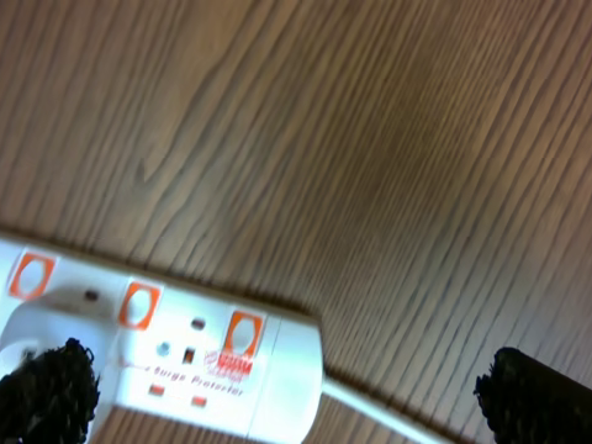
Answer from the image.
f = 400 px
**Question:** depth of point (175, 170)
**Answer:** 21.7 cm.

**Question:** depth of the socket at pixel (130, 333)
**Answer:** 19.8 cm.

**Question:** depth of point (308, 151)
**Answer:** 21.8 cm.

